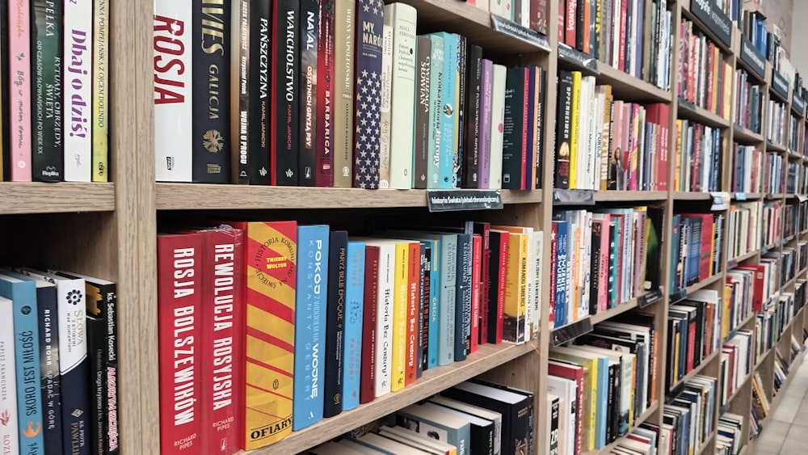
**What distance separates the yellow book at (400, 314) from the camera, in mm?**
About 989 mm.

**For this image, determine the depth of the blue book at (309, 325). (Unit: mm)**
About 859 mm.

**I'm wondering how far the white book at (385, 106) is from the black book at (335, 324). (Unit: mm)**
About 293 mm.

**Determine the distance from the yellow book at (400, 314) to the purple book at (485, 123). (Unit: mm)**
About 338 mm.

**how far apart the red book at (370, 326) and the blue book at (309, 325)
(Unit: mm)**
About 111 mm.

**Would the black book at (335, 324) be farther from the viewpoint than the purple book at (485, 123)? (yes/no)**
No.

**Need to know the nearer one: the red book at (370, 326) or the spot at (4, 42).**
The spot at (4, 42).

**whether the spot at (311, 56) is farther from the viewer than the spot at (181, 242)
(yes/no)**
Yes.

